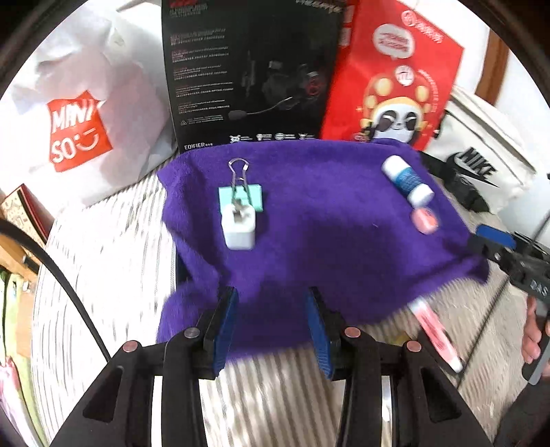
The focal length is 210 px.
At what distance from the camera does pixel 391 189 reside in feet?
0.83

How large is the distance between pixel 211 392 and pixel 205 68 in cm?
31.4

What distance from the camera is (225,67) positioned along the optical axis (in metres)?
0.18

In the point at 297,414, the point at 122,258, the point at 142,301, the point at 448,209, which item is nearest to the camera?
the point at 297,414

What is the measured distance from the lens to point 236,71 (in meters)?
0.18

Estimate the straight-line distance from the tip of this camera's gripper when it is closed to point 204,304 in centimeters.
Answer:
4.8

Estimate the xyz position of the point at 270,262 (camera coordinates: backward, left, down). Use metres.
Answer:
(-0.183, 0.001, 0.021)

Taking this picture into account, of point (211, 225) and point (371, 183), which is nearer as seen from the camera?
point (211, 225)

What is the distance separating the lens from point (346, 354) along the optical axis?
6.9cm

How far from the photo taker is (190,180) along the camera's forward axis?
0.648 ft

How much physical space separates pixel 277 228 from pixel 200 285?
0.09 meters

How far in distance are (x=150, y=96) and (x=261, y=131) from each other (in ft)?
0.51

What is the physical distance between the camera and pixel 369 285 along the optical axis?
6.93 inches

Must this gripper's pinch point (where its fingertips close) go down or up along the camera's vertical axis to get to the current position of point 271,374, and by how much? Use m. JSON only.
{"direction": "down", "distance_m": 0.068}

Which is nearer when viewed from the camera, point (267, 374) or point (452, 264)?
point (267, 374)

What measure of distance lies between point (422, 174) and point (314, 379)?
0.30 meters

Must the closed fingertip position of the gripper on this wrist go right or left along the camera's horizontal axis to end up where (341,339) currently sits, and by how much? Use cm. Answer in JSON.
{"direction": "right", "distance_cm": 2.8}

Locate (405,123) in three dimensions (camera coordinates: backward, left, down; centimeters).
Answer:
(-25.4, -21.8, -18.6)

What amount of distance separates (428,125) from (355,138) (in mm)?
167

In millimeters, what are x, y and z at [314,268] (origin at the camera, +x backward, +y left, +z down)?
(-183, -38, 26)

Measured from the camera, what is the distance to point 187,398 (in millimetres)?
44

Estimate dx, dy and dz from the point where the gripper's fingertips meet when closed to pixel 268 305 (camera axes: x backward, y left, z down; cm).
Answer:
(-3.1, 0.2, 1.9)

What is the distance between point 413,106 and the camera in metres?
0.23

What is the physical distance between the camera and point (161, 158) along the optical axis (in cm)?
24.9

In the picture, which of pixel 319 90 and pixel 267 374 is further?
pixel 319 90

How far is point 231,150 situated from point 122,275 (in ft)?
0.59

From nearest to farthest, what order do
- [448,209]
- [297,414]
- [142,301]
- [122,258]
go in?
[297,414] → [142,301] → [122,258] → [448,209]
